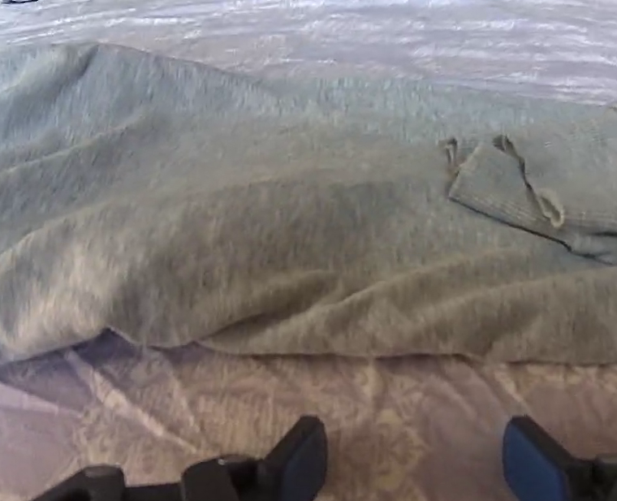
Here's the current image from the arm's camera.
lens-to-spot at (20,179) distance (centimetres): 23.3
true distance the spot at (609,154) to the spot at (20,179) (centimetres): 24.3
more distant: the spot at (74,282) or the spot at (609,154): spot at (609,154)
